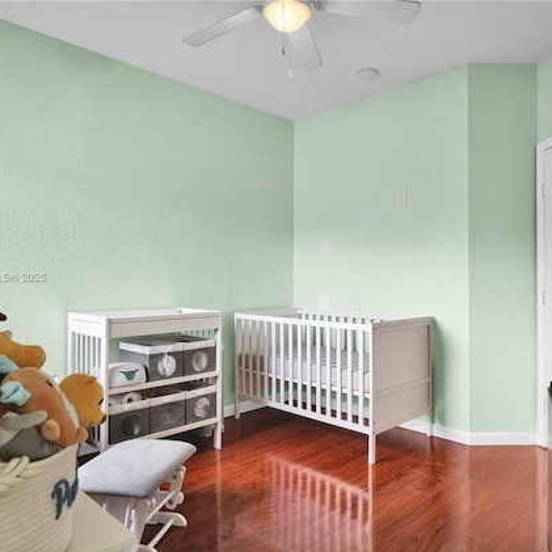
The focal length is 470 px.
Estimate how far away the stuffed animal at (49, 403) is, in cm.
68.8
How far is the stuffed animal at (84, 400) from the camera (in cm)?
80.7
